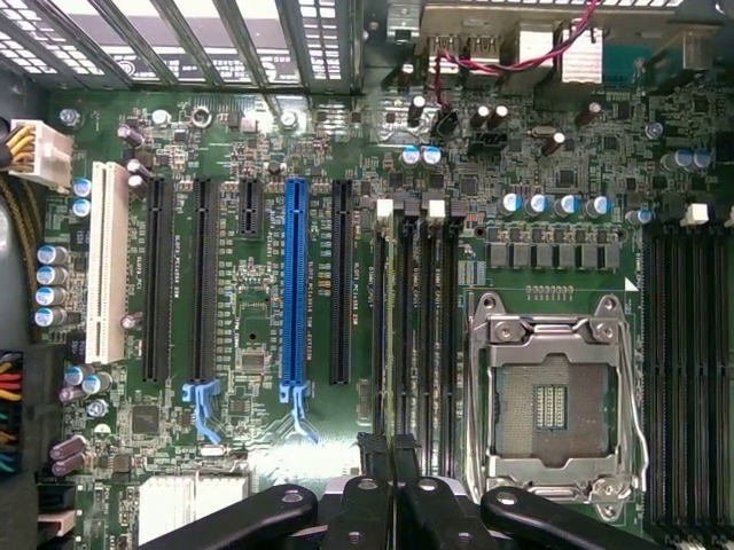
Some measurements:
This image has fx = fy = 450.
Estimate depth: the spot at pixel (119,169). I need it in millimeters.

Looks like 199 millimeters.

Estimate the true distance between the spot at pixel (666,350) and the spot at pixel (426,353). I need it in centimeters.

Looks like 11.4 centimeters.

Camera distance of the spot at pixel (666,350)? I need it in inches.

The spot at pixel (666,350) sits about 8.3 inches away.

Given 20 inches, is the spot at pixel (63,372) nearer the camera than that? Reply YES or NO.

YES

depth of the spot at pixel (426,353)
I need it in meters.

0.207 meters from the camera.

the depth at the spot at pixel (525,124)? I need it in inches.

The camera is 8.4 inches from the spot at pixel (525,124).

